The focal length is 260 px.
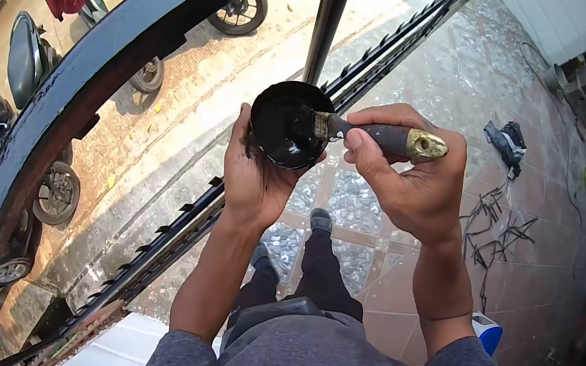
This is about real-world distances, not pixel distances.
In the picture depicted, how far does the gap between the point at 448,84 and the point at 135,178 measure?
87.57 inches

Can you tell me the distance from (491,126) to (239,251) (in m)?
1.824

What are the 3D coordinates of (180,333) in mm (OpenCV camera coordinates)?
(-149, 208, 283)

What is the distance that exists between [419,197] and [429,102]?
5.338 feet

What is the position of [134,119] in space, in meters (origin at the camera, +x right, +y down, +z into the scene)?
(-1.127, -0.422, 1.553)

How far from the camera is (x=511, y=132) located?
1.271 meters

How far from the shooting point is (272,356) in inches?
11.11

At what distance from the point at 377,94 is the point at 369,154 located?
154.9 cm

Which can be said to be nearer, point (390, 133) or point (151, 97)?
point (390, 133)

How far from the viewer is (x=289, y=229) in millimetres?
1387

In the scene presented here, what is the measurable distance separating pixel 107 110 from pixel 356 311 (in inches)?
75.98

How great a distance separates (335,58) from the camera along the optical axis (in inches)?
62.24

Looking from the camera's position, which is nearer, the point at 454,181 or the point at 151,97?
the point at 454,181

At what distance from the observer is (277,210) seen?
11.17 inches

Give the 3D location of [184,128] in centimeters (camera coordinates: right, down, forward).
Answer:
(-70.0, -34.2, 154.7)

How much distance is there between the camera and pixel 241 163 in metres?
0.246

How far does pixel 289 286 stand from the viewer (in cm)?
128.9

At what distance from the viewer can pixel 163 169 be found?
150.7 cm

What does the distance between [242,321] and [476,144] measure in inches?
64.28

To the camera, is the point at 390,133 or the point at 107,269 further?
the point at 107,269

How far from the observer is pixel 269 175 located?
29.2 centimetres
